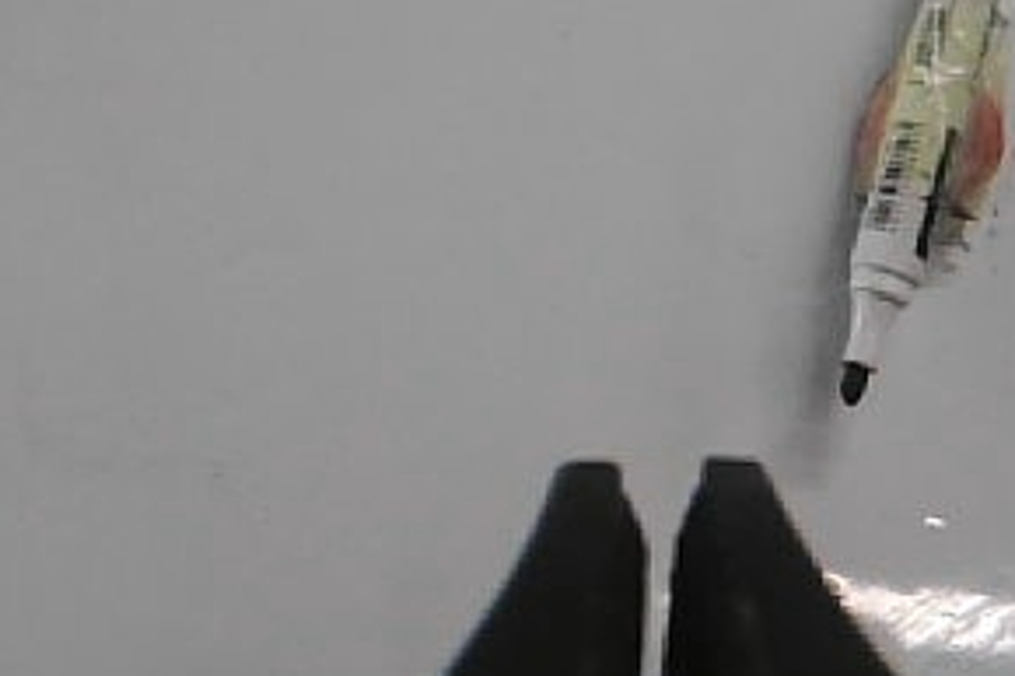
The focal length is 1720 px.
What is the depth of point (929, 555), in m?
0.340
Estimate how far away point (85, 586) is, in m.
0.327
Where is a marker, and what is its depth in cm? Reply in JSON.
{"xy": [929, 96], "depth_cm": 34.9}
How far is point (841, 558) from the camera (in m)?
0.338
